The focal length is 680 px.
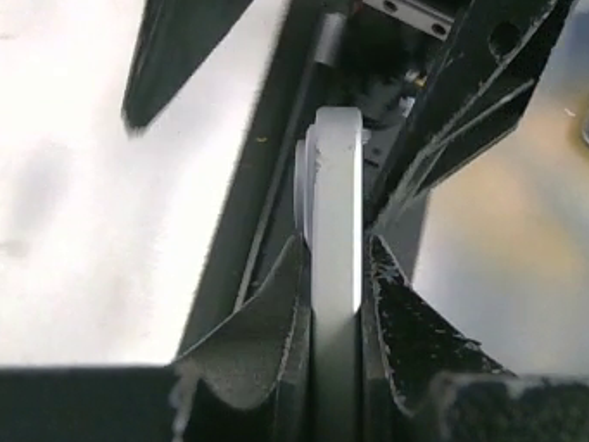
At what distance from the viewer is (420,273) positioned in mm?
554

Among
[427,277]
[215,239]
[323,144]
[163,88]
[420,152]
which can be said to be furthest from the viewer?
[427,277]

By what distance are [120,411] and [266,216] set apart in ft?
1.527

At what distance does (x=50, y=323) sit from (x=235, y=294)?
0.121 m

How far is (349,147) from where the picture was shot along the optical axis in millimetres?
110

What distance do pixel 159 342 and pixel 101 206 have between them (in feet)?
0.315

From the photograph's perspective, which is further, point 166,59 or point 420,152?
point 166,59

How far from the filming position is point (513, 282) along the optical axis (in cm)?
60.2

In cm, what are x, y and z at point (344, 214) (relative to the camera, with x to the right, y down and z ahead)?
(0.8, -0.1, 10.7)

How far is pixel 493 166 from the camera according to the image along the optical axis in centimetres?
60.7

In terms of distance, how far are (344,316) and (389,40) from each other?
443 millimetres

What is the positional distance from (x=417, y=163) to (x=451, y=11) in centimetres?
6.6

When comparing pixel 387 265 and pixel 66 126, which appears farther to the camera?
pixel 66 126

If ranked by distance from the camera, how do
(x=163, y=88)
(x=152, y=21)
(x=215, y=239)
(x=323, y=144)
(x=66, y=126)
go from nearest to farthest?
(x=323, y=144)
(x=152, y=21)
(x=163, y=88)
(x=66, y=126)
(x=215, y=239)

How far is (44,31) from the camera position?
1.444ft

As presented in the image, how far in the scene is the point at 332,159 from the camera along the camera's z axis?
0.109 m

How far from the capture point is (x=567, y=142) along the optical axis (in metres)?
0.659

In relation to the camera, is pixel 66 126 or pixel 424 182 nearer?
pixel 424 182

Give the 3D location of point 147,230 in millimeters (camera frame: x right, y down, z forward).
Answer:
(-96, 6, 459)

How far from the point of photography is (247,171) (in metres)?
0.498

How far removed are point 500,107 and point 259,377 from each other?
16.9cm

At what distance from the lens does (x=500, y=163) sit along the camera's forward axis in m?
0.611

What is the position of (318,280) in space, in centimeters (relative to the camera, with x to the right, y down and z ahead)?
(0.4, 0.9, 10.4)
